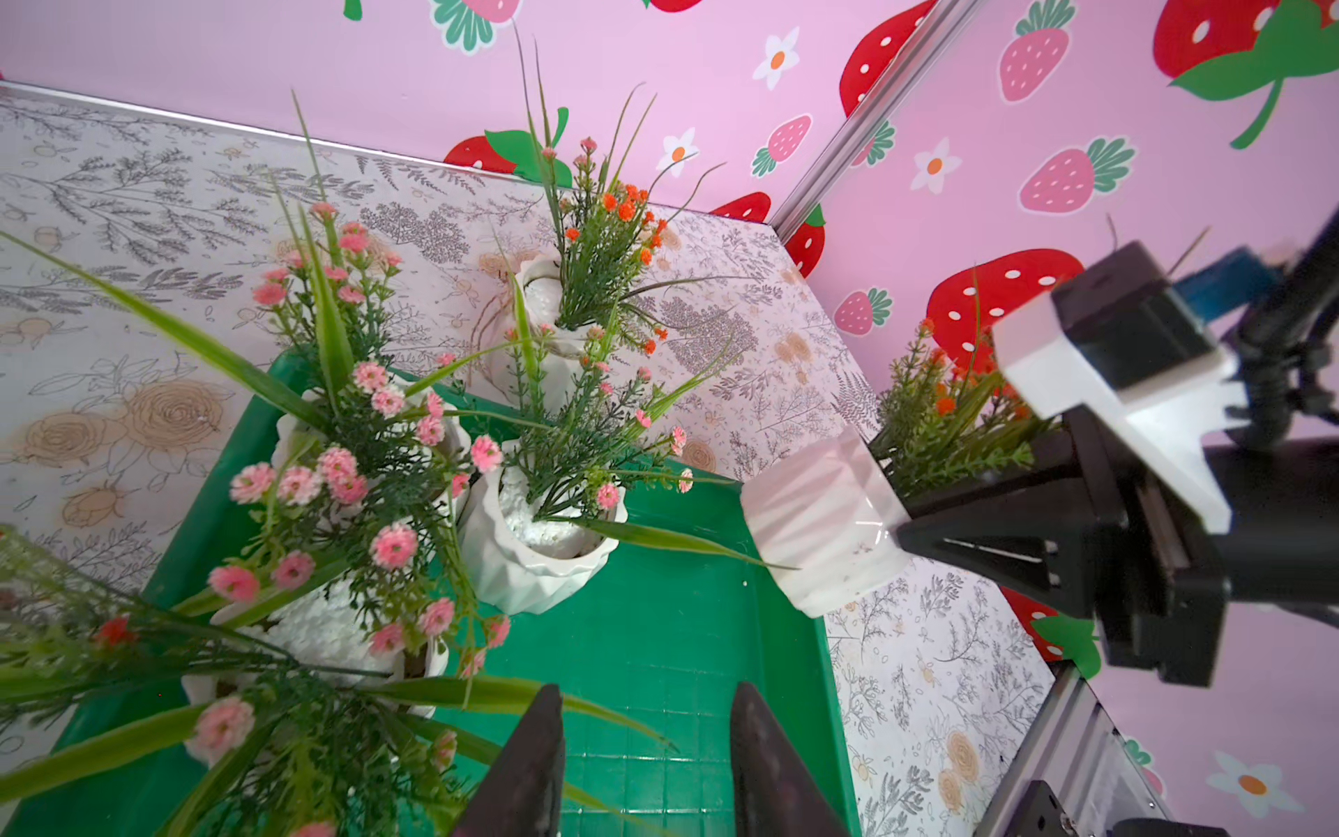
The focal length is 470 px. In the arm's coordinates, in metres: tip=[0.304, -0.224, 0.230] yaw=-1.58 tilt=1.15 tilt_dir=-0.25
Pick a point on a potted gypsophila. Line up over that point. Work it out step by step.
Potted gypsophila: pixel (314, 748)
Where the gripper would land: (466, 759)
Offset right in the image ≈ -0.063 m
Offset up in the image ≈ -0.005 m (as if seen from straight overhead; perspective puts the point's pixel above the landing spot)
Image right, in the arm's axes = (cos(yaw), sin(yaw)) = (cos(-1.58), sin(-1.58)) = (-0.009, -1.000)
Image up, in the arm's axes = (-sin(yaw), cos(yaw)) = (1.000, -0.009)
Move = offset right × image right + offset up × image up = -0.063 × (-0.009, -1.000) + (-0.005) × (1.000, -0.009) = (-0.004, 0.063) m
Target = tip + move = (0.304, -0.224) + (-0.004, 0.063) = (0.300, -0.161) m
Distance to move = √((-0.004)² + 0.063²) = 0.063 m
Lined up before moving (within 0.02 m)? 0.063 ≥ 0.02, so no
